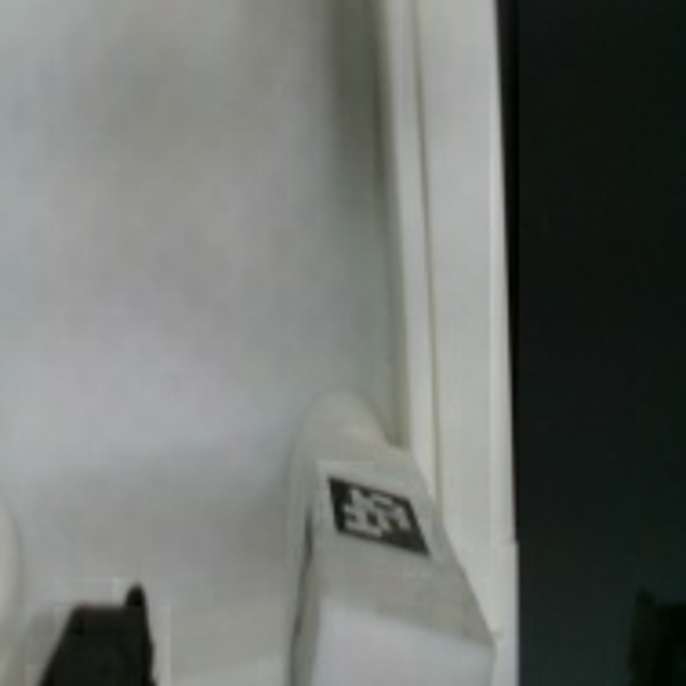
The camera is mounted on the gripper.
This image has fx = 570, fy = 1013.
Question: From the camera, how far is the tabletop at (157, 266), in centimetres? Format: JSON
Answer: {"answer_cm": 17}

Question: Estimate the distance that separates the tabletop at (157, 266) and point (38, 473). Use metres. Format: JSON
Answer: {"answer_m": 0.05}

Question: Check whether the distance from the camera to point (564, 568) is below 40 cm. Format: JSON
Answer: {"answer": true}

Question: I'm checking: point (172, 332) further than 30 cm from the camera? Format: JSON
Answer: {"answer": false}

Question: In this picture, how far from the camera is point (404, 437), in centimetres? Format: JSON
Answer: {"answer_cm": 16}

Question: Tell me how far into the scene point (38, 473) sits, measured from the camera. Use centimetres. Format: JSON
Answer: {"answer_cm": 17}

